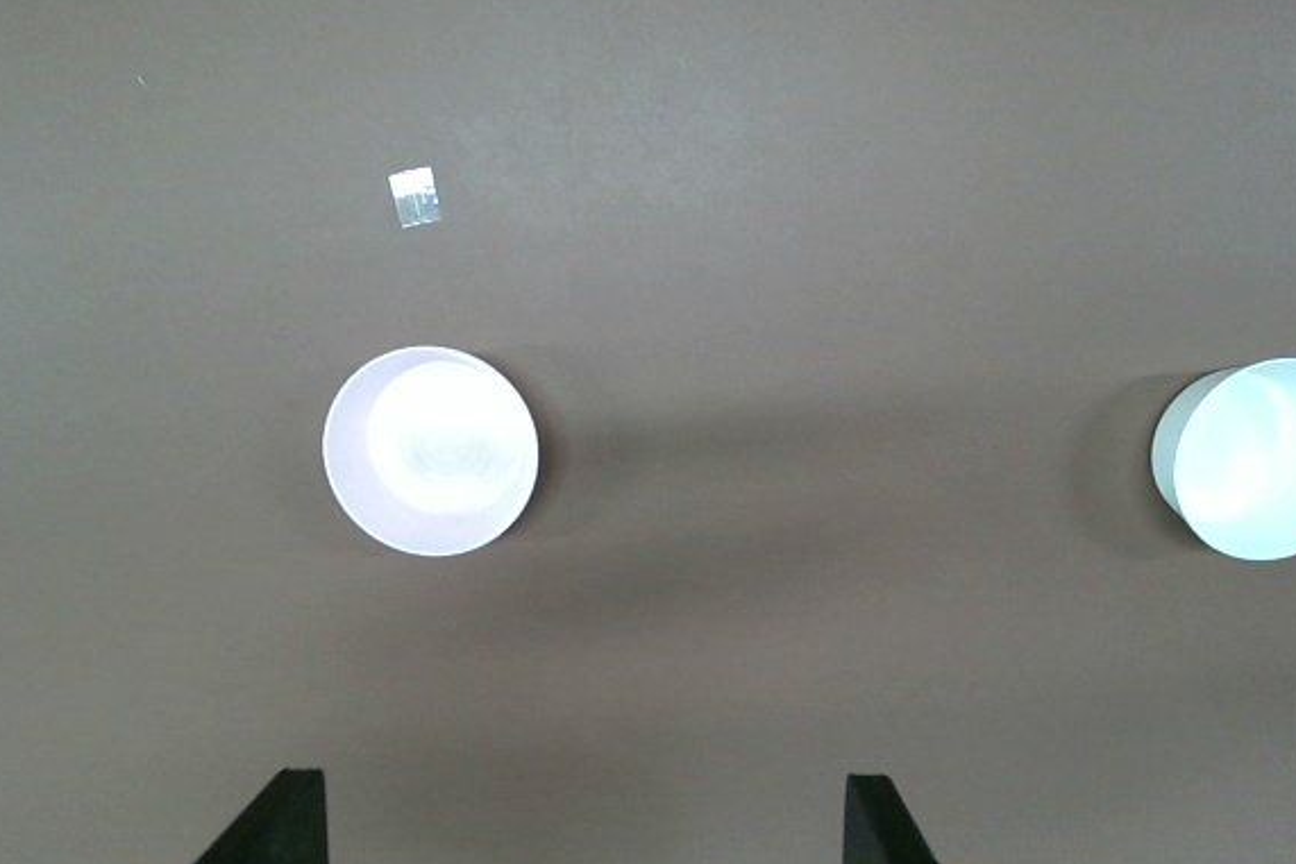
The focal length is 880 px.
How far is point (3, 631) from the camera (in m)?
0.552
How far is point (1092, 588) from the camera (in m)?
0.556
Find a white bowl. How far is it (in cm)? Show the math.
Position in the image: (1263, 461)
Edge pixels: (1256, 363), (1256, 561)
Apparent span = 561 − 363 = 198 px
Real span ≈ 11.7 cm
Distance = focal length × real span / apparent span = 880 × 11.7 / 198 = 52.0 cm
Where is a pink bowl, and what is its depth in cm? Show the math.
Position in the image: (430, 452)
Edge pixels: (323, 452), (539, 452)
Apparent span = 539 − 323 = 216 px
Real span ≈ 12.2 cm
Distance = focal length × real span / apparent span = 880 × 12.2 / 216 = 49.7 cm
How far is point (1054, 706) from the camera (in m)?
0.574
